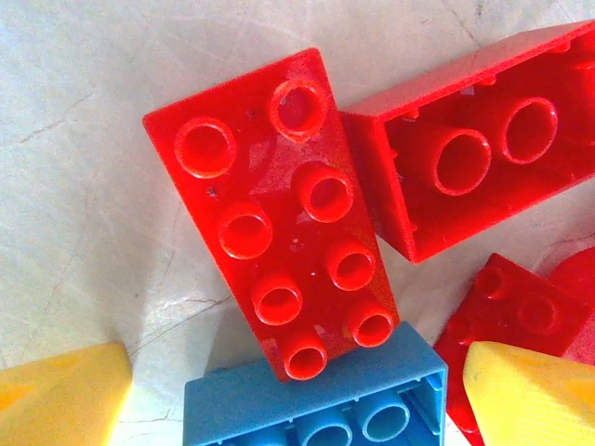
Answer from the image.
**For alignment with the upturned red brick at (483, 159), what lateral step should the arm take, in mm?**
37mm to the right.

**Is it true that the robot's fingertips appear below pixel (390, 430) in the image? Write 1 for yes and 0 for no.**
0.

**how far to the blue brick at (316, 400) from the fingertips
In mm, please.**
12mm.

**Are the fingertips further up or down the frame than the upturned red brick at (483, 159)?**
Down.

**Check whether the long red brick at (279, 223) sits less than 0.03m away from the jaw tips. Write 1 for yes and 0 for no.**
0

